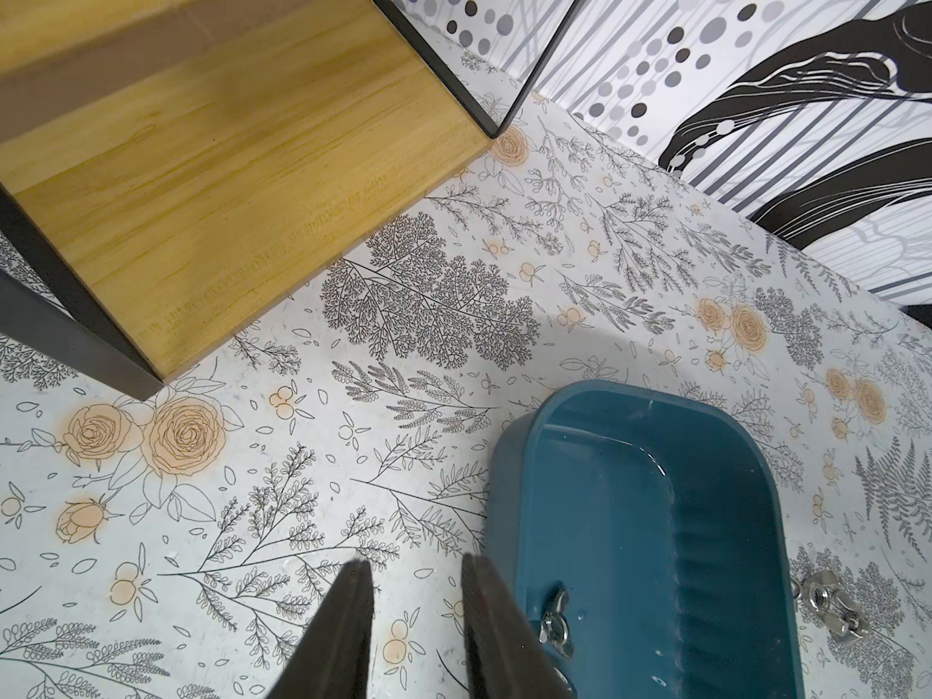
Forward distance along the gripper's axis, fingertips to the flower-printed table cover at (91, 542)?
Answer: About 0.066 m.
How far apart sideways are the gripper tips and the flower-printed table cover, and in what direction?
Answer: Approximately 0.152 m to the left.
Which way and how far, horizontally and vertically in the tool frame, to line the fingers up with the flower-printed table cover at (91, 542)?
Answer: Move 0.152 m to the left and 0.073 m down.
